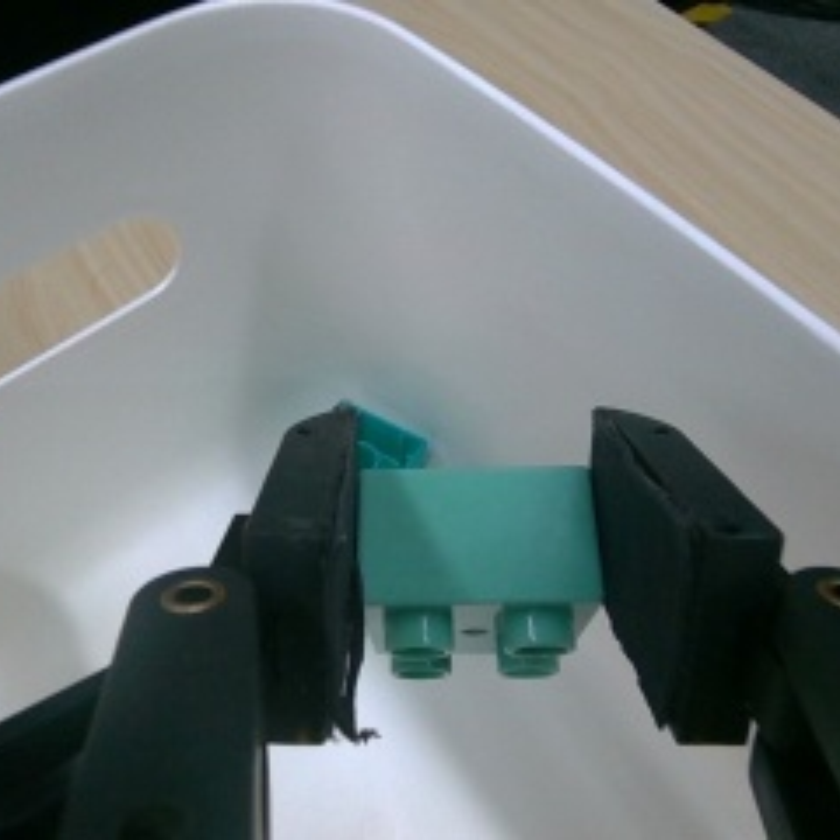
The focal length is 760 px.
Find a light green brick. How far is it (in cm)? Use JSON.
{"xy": [474, 533], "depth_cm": 9.5}
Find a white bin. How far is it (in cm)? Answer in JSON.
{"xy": [782, 306], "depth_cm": 10.7}
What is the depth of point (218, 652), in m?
0.061
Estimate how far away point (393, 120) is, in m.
0.155
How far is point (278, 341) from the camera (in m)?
0.228
